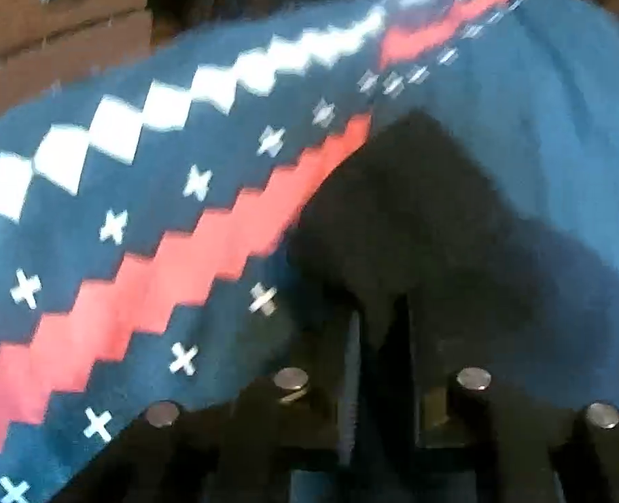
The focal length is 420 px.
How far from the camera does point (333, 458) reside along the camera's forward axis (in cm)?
6.7

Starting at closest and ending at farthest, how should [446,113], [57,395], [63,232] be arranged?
[57,395] < [63,232] < [446,113]

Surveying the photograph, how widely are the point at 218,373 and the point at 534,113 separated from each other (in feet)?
0.741

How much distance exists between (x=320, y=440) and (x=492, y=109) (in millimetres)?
202

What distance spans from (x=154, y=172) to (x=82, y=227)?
1.17 inches

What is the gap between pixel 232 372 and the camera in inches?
4.14

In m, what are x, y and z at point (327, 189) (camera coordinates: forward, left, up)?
(0.138, -0.006, 0.020)

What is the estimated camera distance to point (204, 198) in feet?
0.421

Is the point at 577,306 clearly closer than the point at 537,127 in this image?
Yes

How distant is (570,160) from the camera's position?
204mm

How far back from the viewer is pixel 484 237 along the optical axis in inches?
5.78

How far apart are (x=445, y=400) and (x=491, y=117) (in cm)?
17.7

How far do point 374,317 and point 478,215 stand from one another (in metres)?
0.064

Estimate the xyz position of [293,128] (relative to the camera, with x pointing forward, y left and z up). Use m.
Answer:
(0.155, 0.007, 0.046)

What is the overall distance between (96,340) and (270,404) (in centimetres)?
5.2

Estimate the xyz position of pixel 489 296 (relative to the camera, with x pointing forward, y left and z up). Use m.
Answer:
(0.137, -0.062, -0.017)

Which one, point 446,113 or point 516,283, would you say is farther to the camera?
point 446,113

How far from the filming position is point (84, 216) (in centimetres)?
11.1

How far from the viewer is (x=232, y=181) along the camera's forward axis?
13.5 cm

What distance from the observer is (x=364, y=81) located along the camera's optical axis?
7.26 inches

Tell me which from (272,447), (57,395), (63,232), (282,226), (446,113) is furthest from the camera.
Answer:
(446,113)

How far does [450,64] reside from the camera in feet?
0.716
